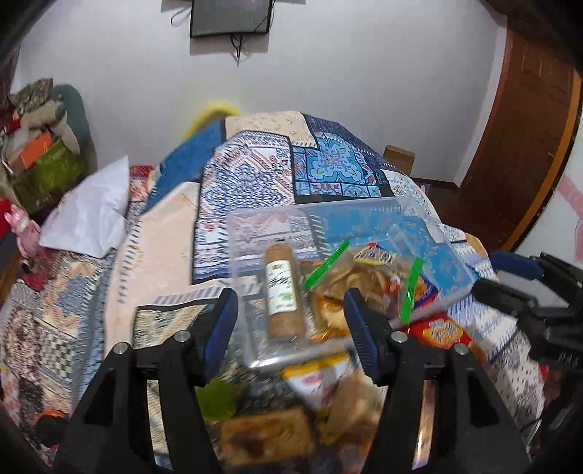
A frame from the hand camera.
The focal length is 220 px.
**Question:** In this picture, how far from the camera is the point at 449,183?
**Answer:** 178.0 cm

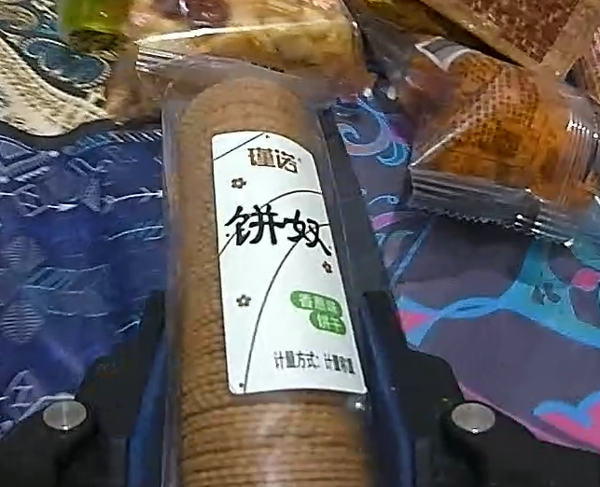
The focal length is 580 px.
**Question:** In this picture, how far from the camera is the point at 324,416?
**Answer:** 9.0 cm

